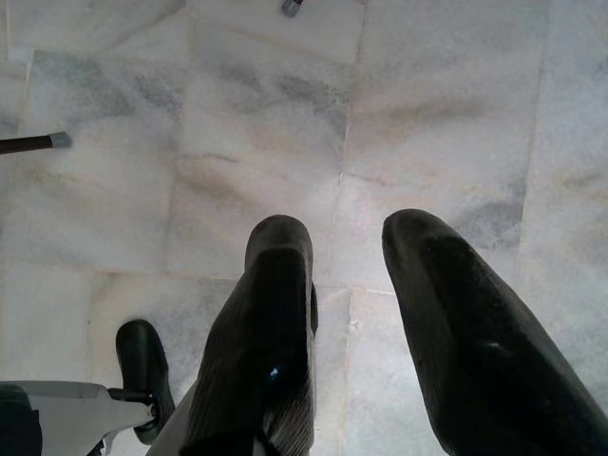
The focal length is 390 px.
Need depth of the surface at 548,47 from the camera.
65.0 centimetres
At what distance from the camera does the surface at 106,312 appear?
60.9 centimetres
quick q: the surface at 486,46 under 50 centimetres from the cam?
no
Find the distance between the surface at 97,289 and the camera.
60.9 centimetres
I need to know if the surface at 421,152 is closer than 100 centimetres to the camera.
yes
